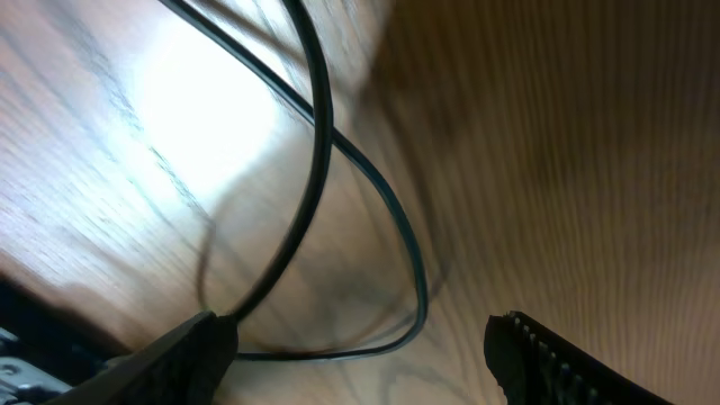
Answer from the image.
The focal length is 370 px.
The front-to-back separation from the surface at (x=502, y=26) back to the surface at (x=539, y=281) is 3 inches.
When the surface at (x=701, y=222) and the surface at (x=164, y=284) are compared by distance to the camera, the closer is the surface at (x=701, y=222).
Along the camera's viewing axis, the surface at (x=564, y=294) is 7 inches out.
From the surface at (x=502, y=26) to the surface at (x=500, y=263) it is 4 inches.
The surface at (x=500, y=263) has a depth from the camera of 7 inches.
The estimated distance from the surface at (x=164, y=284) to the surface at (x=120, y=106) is 4 inches.
